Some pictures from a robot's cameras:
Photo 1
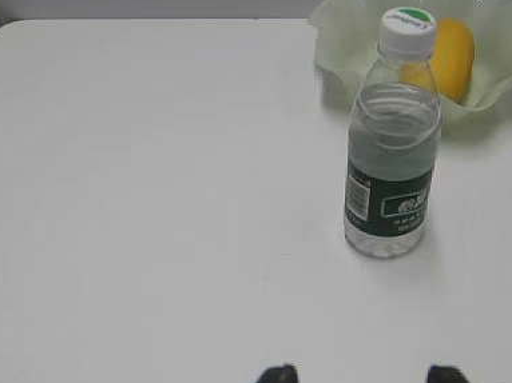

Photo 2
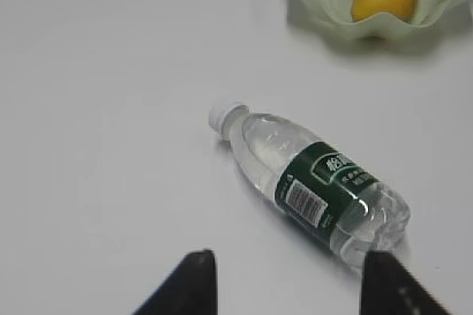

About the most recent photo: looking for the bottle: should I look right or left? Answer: Right
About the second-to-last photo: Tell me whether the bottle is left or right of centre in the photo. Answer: Right
